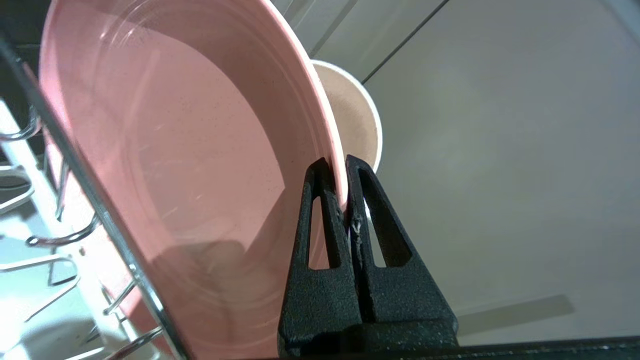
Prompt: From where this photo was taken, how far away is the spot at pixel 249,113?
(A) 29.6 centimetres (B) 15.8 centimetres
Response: B

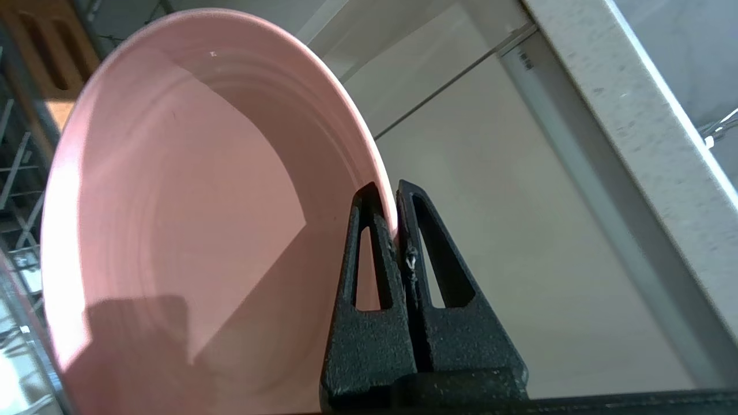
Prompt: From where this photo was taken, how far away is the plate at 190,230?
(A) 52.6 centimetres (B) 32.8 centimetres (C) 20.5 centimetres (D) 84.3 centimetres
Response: C

